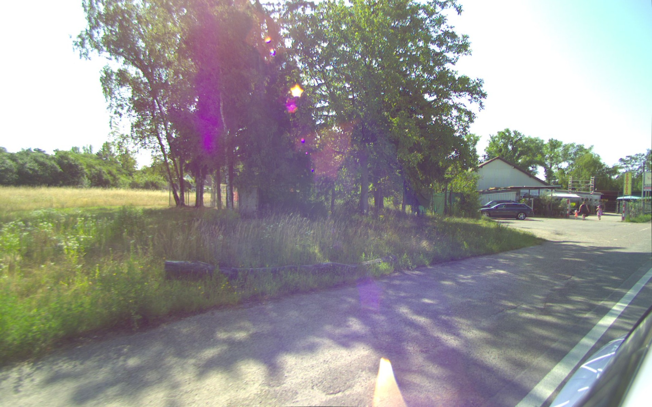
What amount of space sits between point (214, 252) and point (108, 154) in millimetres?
22718

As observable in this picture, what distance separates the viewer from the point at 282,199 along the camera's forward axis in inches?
567

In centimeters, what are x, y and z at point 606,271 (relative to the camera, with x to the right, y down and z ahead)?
(620, 152, 734)

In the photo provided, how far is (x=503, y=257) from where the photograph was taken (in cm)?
922

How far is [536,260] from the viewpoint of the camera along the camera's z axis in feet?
29.1

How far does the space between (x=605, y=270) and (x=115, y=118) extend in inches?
970

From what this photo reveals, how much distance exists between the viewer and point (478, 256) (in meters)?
9.28

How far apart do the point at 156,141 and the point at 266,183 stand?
14550mm

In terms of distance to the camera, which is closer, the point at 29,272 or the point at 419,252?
the point at 29,272

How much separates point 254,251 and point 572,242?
12782mm

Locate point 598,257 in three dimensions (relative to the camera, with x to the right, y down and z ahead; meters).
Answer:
(7.64, 1.53, 9.30)

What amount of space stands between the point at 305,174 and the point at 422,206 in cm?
884

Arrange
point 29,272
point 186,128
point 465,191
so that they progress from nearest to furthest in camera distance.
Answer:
point 29,272
point 186,128
point 465,191

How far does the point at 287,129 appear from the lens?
1442 cm

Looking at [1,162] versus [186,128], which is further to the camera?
[1,162]

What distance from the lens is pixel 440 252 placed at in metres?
8.30

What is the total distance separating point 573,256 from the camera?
971 cm

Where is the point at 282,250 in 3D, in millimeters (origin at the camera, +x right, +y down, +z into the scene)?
(-854, 1058, 7352)

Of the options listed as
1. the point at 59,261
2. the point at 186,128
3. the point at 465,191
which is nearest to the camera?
the point at 59,261

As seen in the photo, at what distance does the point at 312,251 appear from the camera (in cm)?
728

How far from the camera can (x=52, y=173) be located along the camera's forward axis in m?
56.0

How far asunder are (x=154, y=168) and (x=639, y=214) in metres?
46.5

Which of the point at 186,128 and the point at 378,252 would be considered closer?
the point at 378,252
